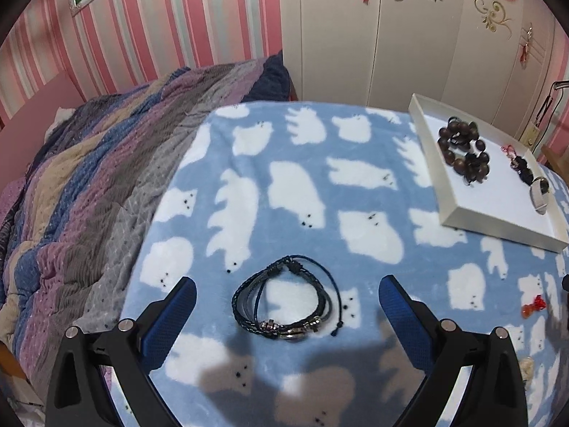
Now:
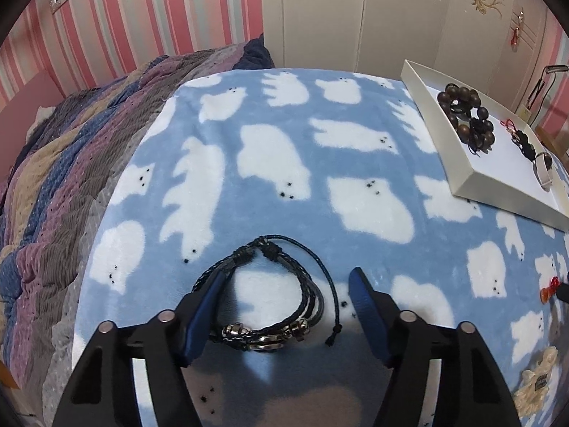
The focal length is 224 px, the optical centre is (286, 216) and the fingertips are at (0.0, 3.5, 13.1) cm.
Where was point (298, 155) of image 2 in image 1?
[316, 191]
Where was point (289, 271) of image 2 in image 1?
[308, 282]
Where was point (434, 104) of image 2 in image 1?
[433, 143]
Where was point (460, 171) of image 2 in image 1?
[447, 205]
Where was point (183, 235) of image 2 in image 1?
[225, 252]
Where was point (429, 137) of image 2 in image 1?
[427, 172]
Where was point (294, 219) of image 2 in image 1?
[312, 243]
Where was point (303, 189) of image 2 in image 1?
[319, 220]
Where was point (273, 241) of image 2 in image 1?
[296, 260]
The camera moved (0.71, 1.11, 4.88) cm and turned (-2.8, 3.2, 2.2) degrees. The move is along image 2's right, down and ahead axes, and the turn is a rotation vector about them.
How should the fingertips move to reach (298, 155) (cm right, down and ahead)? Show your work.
Same point in image 1: (316, 191)
Lens distortion: small
With the camera's turn undone = (316, 191) rotated by (2.8, -3.2, -2.2) degrees = (302, 179)
Disparity in y = 179 - 155 = 24 px
Pixels from centre = 179 - 216 = -37 px
Depth = (focal length · move down - pixels from centre · move ahead) / disparity = (224 · 1.11 - (-37) · 4.88) / 24 = (248.64 - (-180.56)) / 24 = 429.2 / 24 = 17.9 cm
Right of the camera ≈ 1.0 cm
Down from the camera ≈ -5.1 cm
Offset = (right, down, depth) - fingertips = (1.0, -5.1, 17.9) - (0.0, 3.5, 13.1) = (1.0, -8.6, 4.8) cm
Between the fingers? no
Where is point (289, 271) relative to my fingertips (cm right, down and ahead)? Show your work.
Same point in image 1: (308, 282)
Lens distortion: small
With the camera's turn undone = (308, 282) rotated by (2.8, -3.2, -2.2) degrees = (297, 269)
Disparity in x = 297 - 289 = 8 px, too small to triangulate
Depth ≈ 12.6 cm
Right of the camera = (x - centre x) · depth / focal length = (289 - 286) · 12.6 / 224 = 0.2 cm
Down from the camera = (y - centre y) · depth / focal length = (271 - 216) · 12.6 / 224 = 3.1 cm
Offset = (right, down, depth) - fingertips = (0.2, 3.1, 12.6) - (0.0, 3.5, 13.1) = (0.2, -0.4, -0.5) cm
Between the fingers? yes
